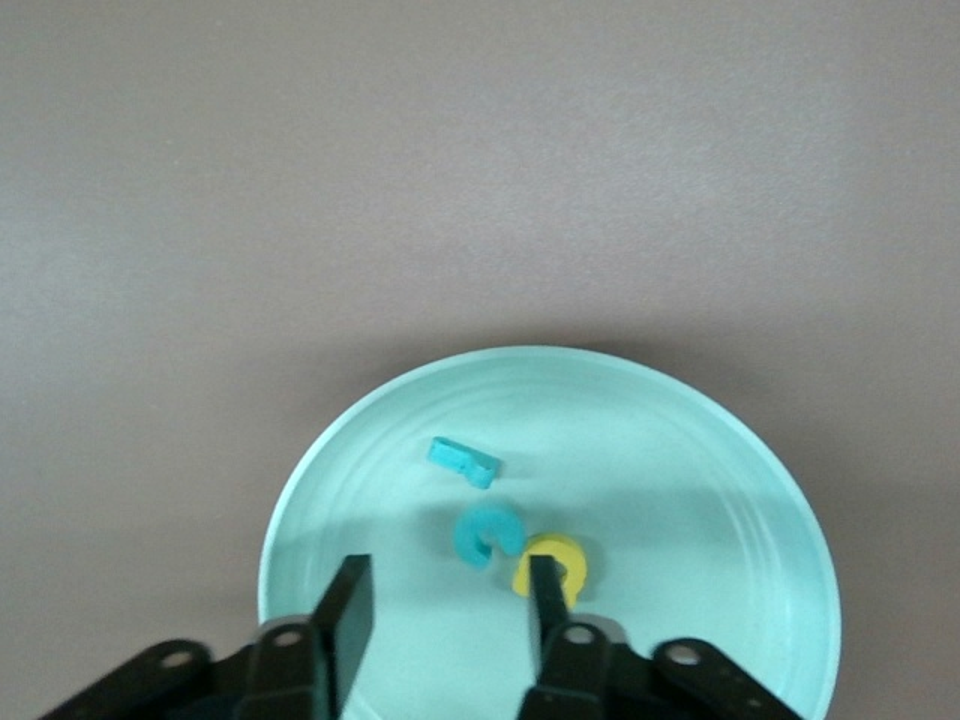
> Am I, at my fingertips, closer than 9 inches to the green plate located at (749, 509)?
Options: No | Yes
Yes
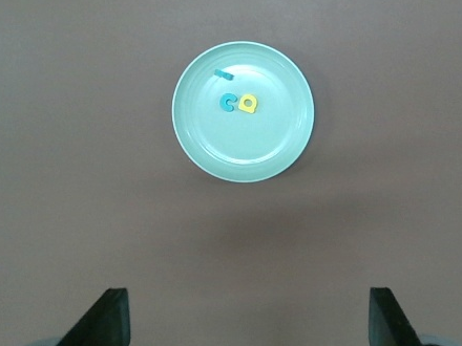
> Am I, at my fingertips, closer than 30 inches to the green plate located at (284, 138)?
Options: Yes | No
Yes
